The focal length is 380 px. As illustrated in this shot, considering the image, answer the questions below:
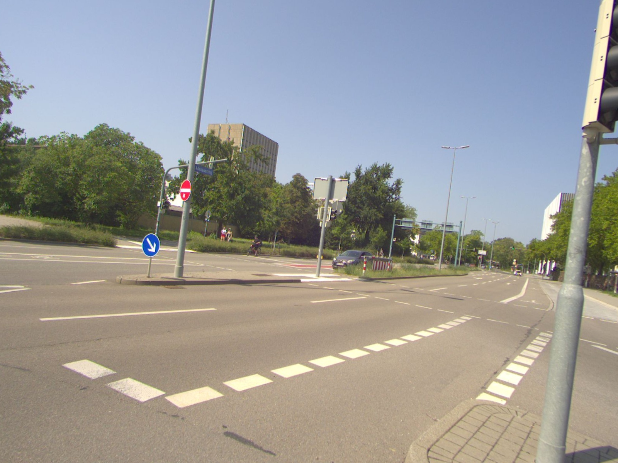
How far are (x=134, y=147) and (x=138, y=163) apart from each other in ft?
6.29

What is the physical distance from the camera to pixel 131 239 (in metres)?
28.2

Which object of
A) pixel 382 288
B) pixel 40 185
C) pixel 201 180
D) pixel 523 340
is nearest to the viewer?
pixel 523 340

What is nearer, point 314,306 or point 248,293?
point 314,306

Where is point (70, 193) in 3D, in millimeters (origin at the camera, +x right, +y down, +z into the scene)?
(-18593, -2872, 29687)

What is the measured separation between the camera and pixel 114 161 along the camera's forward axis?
27.0 meters

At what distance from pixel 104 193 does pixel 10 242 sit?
9172 millimetres

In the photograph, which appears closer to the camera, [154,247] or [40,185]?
[154,247]

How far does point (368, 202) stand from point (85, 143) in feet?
186

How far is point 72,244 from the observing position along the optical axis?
2046 cm

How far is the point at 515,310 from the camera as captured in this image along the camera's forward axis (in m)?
13.4

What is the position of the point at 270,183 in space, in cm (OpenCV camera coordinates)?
(-447, -525, 4378)

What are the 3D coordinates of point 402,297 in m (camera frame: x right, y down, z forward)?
(3.27, 2.24, 13.34)

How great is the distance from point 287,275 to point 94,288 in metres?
9.26

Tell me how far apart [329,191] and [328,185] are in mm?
277

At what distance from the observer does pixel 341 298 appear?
36.7 feet

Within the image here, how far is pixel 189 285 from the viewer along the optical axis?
406 inches

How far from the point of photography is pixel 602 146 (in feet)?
9.06

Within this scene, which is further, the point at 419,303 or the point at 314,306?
the point at 419,303

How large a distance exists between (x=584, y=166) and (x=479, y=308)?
1109 cm

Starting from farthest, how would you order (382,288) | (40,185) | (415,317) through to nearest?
(40,185)
(382,288)
(415,317)

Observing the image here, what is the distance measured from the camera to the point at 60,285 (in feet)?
26.5

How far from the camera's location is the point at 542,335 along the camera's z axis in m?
9.28
